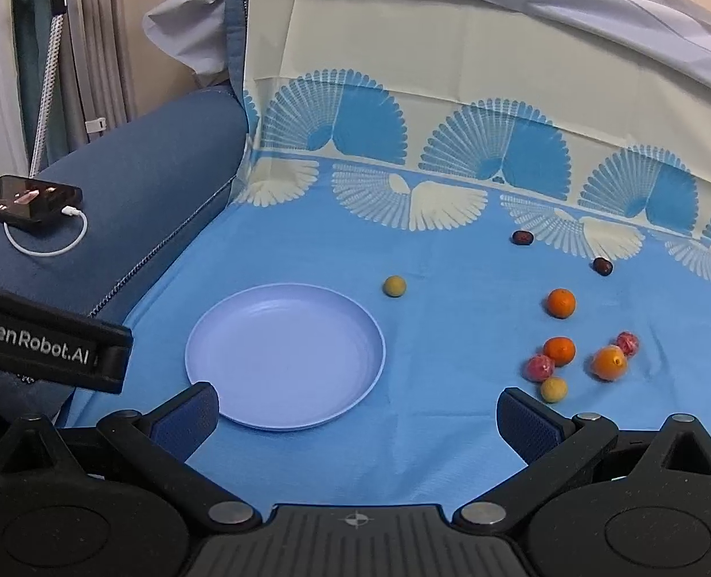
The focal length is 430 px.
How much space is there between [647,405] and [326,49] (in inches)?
28.37

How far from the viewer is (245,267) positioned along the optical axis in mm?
555

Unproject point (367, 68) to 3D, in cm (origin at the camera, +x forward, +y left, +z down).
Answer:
(67.0, -2.0, -38.0)

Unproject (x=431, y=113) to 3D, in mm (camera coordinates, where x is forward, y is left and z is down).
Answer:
(686, -130, -302)

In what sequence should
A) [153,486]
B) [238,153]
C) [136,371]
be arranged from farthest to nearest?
[238,153] > [136,371] > [153,486]

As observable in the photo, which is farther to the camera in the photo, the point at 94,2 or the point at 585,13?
the point at 94,2

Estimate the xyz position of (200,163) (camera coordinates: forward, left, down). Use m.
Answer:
(0.600, 0.234, -0.190)

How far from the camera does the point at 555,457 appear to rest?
0.071 m

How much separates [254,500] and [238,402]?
0.101m

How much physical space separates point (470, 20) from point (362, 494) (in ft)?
2.310

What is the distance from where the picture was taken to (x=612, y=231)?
65.5 centimetres

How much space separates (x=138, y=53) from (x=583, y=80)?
3.498ft

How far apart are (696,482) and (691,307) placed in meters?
0.625

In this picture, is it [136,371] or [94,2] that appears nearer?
[136,371]

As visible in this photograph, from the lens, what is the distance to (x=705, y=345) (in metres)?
0.432

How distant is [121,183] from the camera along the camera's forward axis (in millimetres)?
456

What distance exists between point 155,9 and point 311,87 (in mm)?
364

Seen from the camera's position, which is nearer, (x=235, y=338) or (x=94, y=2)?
(x=235, y=338)

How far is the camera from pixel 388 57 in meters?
0.657

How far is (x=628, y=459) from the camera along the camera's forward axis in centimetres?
7.4

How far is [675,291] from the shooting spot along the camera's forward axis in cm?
52.2

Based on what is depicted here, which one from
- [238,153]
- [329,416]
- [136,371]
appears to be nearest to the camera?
[329,416]

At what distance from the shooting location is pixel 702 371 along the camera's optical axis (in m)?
0.398
